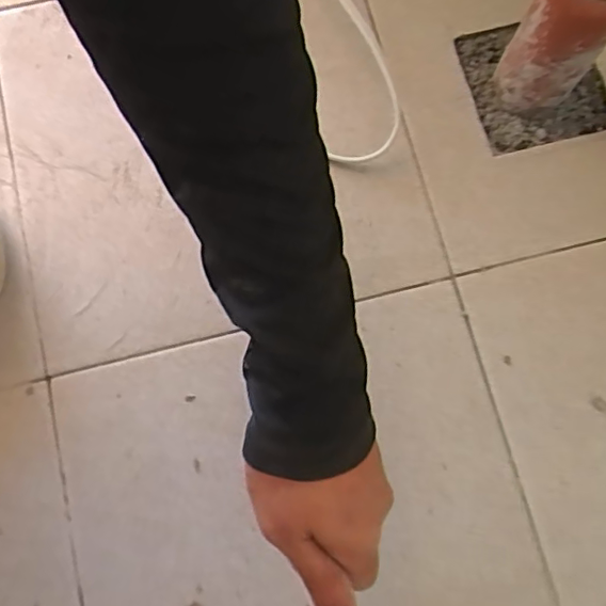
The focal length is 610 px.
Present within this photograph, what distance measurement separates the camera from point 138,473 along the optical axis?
41.9cm

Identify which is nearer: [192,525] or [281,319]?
[281,319]

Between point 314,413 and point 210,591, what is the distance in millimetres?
197

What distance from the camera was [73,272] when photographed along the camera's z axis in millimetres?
440

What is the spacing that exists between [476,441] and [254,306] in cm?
23.0

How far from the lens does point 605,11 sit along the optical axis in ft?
1.158

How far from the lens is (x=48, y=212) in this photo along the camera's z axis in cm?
44.7

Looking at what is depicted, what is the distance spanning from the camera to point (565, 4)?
0.363m

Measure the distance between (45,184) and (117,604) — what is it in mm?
298

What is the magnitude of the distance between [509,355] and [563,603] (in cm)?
16.0

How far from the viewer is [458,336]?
440mm

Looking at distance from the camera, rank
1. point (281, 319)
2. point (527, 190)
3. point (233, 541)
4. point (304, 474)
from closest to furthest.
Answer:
point (281, 319) < point (304, 474) < point (233, 541) < point (527, 190)

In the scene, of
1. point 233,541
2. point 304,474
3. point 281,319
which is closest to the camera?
point 281,319

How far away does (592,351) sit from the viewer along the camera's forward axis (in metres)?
0.438

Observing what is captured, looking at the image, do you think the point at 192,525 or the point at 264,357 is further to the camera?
the point at 192,525

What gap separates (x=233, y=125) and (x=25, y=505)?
0.318 meters

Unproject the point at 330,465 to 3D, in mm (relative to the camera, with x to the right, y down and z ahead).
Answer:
(13, 77, 293)

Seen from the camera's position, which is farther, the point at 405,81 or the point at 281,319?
the point at 405,81

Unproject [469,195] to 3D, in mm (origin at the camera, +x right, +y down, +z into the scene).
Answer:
(124, -80, 454)

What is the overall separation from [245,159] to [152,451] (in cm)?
25.4

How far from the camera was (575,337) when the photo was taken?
0.441 metres

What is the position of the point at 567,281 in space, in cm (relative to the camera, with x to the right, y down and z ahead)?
(19.1, -1.6, 44.8)

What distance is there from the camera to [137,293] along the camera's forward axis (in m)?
0.439
